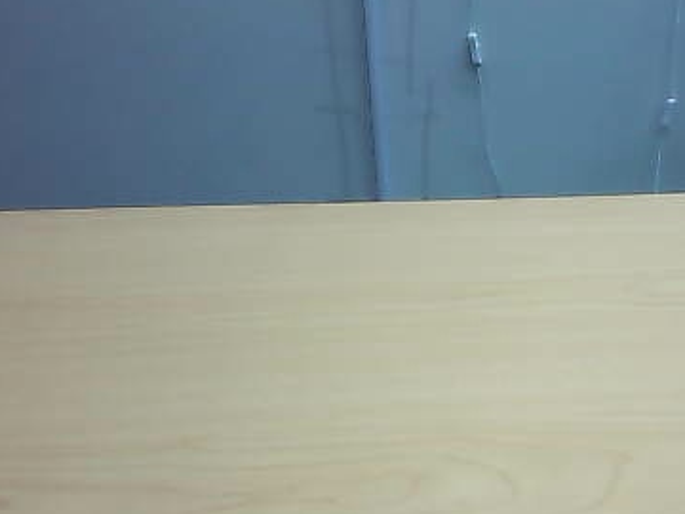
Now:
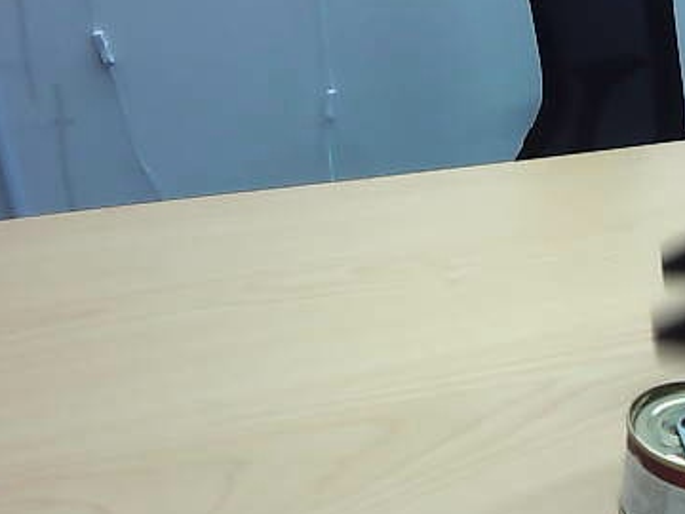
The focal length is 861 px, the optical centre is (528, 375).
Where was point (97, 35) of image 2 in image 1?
[471, 37]
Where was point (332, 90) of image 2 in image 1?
[672, 99]
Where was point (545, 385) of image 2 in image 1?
out of view
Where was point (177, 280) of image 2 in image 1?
[557, 273]
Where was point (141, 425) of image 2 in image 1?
[533, 405]
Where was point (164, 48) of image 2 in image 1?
[526, 52]
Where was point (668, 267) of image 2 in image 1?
moved
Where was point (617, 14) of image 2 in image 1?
out of view
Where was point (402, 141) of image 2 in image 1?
out of view
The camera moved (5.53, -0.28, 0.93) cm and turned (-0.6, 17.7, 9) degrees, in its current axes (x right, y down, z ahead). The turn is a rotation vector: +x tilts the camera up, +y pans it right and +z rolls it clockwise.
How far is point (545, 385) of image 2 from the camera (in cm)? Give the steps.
In image 1: out of view, so can't triangulate
Depth ≈ 45.7 cm
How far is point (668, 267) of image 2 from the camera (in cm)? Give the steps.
In image 1: it moved, so can't triangulate
Depth ≈ 30.9 cm
